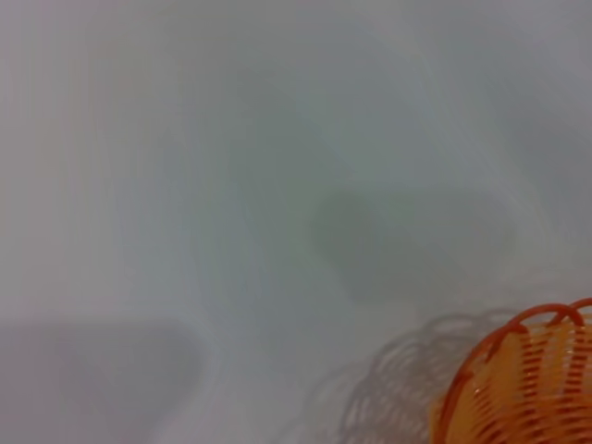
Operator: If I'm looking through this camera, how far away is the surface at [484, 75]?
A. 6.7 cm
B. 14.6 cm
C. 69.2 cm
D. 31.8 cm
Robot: D
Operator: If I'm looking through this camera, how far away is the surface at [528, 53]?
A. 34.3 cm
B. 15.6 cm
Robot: A
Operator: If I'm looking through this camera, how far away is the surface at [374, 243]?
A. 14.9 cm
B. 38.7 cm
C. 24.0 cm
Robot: C
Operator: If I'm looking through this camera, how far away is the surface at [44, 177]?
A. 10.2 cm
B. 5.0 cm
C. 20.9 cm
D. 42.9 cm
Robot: C
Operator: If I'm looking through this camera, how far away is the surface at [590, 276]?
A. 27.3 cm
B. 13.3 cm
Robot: A
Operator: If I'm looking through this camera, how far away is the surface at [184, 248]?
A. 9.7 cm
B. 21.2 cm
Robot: B
